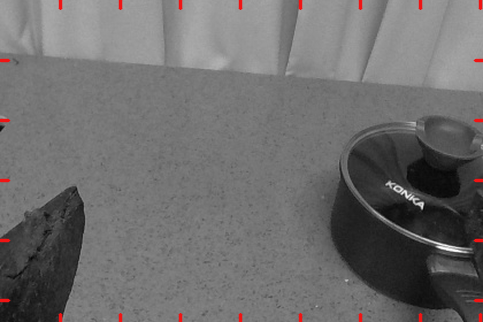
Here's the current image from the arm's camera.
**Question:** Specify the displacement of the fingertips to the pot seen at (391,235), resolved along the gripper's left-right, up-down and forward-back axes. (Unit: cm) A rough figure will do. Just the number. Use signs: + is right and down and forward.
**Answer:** [+12, +20, +19]

